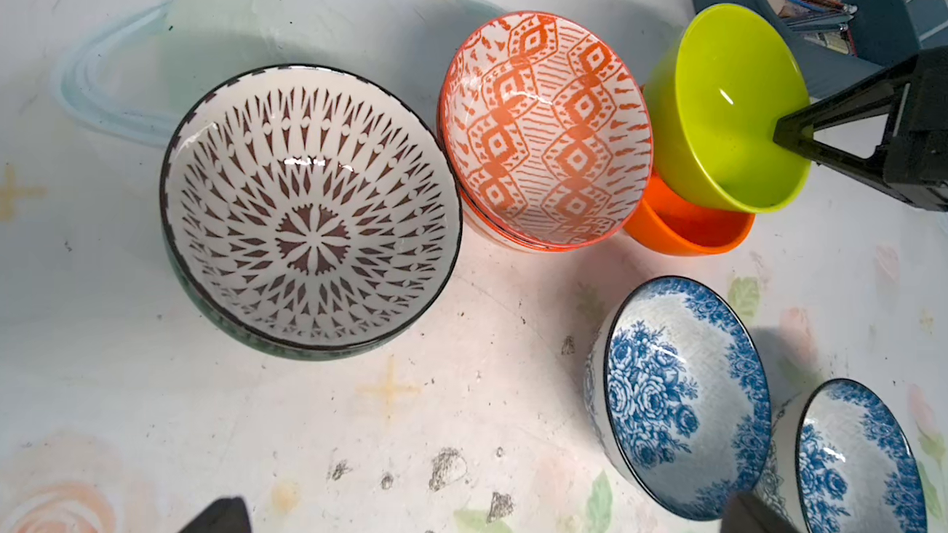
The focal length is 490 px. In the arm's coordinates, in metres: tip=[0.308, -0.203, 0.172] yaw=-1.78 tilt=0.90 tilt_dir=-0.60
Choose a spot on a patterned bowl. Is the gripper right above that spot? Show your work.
Patterned bowl: pixel (543, 129)
Going straight down, the gripper lands at: (333, 448)
Offset right in the image: about 0.100 m
Offset up in the image: about 0.164 m
Image right, in the arm's axes = (cos(yaw), sin(yaw)) = (cos(-1.78), sin(-1.78)) = (-0.208, -0.978)
Image up, in the arm's axes = (-sin(yaw), cos(yaw)) = (0.978, -0.208)
Move = offset right * image right + offset up * image up = 0.100 * (-0.208, -0.978) + 0.164 * (0.978, -0.208) = (0.140, -0.132) m
New position = tip + move = (0.308, -0.203) + (0.140, -0.132) = (0.448, -0.335) m
Distance to move = sqrt(0.140^2 + (-0.132)^2) = 0.192 m
Lined up (within 0.02 m)? 0.192 >= 0.02, so no
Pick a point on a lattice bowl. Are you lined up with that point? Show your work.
Lattice bowl: pixel (308, 205)
Going straight down, the gripper lands at: (333, 448)
Offset right in the image: about -0.026 m
Offset up in the image: about 0.103 m
Image right, in the arm's axes = (cos(yaw), sin(yaw)) = (cos(-1.78), sin(-1.78)) = (-0.208, -0.978)
Image up, in the arm's axes = (-sin(yaw), cos(yaw)) = (0.978, -0.208)
Move = offset right * image right + offset up * image up = -0.026 * (-0.208, -0.978) + 0.103 * (0.978, -0.208) = (0.106, 0.004) m
New position = tip + move = (0.308, -0.203) + (0.106, 0.004) = (0.414, -0.199) m
Distance to move = sqrt(0.106^2 + 0.004^2) = 0.106 m
Lined up (within 0.02 m)? 0.106 >= 0.02, so no
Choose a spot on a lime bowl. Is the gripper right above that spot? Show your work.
Lime bowl: pixel (725, 113)
Going straight down, the gripper lands at: (333, 448)
Offset right in the image: about 0.215 m
Offset up in the image: about 0.183 m
Image right, in the arm's axes = (cos(yaw), sin(yaw)) = (cos(-1.78), sin(-1.78)) = (-0.208, -0.978)
Image up, in the arm's axes = (-sin(yaw), cos(yaw)) = (0.978, -0.208)
Move = offset right * image right + offset up * image up = 0.215 * (-0.208, -0.978) + 0.183 * (0.978, -0.208) = (0.134, -0.248) m
New position = tip + move = (0.308, -0.203) + (0.134, -0.248) = (0.442, -0.451) m
Distance to move = sqrt(0.134^2 + (-0.248)^2) = 0.282 m
Lined up (within 0.02 m)? 0.282 >= 0.02, so no
